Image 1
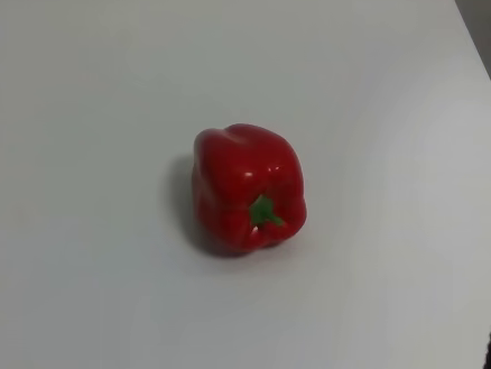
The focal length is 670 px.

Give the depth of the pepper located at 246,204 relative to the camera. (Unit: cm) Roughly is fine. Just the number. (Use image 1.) 43
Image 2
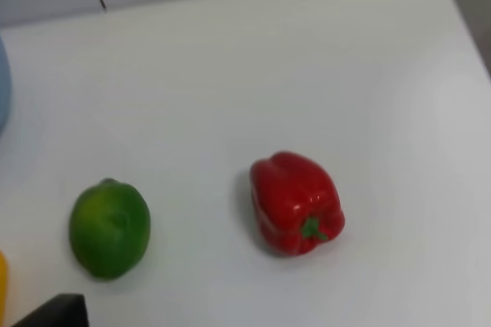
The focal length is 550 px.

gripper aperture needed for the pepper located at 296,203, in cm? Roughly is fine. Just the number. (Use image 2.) 7
